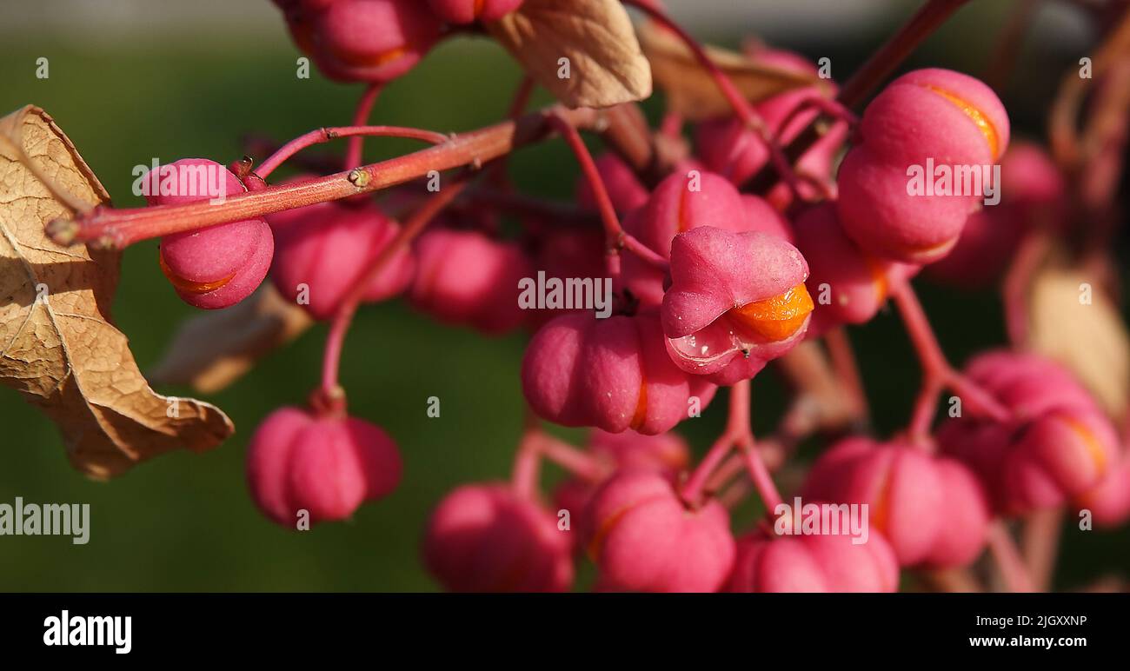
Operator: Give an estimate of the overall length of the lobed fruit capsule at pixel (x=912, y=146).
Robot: 16 millimetres
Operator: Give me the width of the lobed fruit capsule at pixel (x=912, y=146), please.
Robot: 11 millimetres
